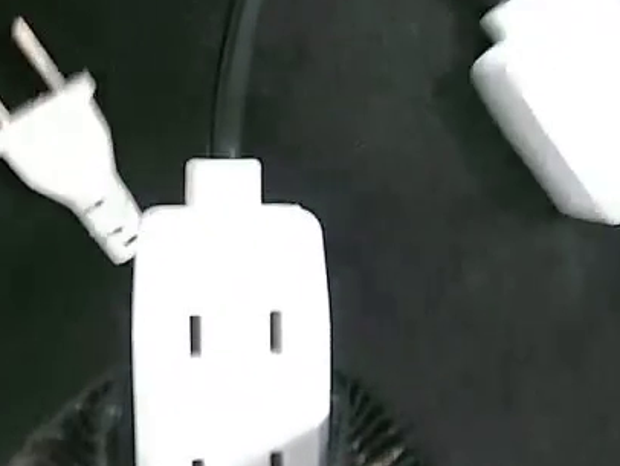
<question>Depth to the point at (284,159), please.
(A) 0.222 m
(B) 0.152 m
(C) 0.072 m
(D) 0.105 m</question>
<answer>(B) 0.152 m</answer>
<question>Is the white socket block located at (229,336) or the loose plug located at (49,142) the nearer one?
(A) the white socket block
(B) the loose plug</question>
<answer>(A) the white socket block</answer>
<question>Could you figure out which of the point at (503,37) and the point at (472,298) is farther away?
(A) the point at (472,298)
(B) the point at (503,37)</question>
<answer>(A) the point at (472,298)</answer>
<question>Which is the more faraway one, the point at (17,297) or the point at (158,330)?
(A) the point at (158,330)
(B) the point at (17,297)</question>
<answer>(B) the point at (17,297)</answer>
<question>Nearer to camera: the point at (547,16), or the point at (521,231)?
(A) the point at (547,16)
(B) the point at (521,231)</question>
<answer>(A) the point at (547,16)</answer>
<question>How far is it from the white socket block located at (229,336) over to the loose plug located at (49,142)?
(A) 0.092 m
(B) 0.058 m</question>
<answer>(B) 0.058 m</answer>
